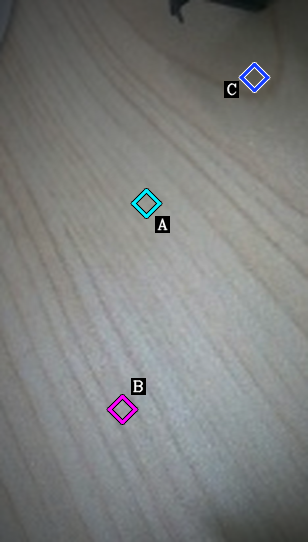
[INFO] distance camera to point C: 102 millimeters
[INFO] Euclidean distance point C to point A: 29 millimeters
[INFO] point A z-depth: 108 millimeters
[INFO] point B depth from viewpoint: 105 millimeters
